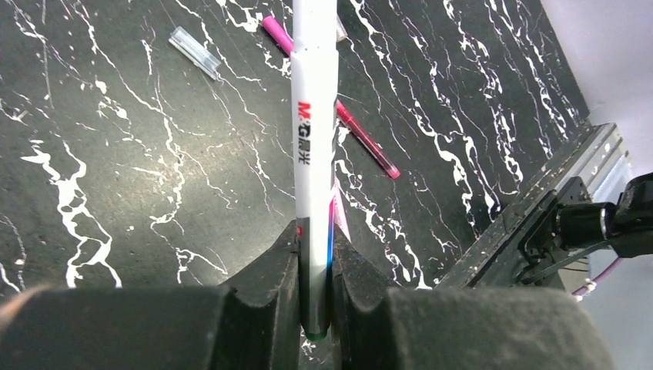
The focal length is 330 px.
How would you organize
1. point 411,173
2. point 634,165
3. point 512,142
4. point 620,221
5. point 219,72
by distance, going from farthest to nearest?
point 634,165, point 512,142, point 620,221, point 411,173, point 219,72

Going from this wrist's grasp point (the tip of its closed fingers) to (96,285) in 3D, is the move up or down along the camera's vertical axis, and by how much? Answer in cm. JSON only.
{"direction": "down", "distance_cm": 4.5}

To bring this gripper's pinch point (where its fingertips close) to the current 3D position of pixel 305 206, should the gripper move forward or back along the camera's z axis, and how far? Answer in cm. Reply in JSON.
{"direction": "back", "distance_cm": 6.4}

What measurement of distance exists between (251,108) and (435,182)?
0.22 m

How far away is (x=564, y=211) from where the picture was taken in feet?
1.50

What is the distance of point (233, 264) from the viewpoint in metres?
0.26

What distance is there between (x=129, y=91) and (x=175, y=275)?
0.14 meters

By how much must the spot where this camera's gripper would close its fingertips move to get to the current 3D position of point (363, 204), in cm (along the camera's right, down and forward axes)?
(4.4, -0.2, 17.4)

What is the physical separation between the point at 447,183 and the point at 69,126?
1.167 ft

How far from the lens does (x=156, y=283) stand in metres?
0.23

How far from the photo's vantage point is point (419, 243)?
0.35m

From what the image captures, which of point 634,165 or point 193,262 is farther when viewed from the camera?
point 634,165

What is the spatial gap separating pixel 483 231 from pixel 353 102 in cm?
22.7

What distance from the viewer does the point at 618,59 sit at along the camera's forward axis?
0.55m

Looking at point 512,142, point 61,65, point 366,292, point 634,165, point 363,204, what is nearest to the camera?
point 366,292

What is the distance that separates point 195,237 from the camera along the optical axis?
0.810 ft

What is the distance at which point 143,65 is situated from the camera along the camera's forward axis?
0.809 feet

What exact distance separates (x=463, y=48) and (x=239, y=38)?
0.30 metres

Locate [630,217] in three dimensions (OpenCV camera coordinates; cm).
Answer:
(35.6, 3.4, 37.8)

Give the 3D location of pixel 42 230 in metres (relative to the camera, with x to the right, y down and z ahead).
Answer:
(-0.173, 0.026, 0.205)

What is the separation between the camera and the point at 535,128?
1.617ft

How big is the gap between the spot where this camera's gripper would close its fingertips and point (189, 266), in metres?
0.14

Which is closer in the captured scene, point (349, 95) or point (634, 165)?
point (349, 95)

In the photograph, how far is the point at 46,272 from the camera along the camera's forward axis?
0.666ft

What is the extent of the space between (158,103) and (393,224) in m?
0.24

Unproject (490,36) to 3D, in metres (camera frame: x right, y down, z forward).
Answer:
(0.242, -0.216, 0.470)

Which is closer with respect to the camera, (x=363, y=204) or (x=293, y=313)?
(x=293, y=313)
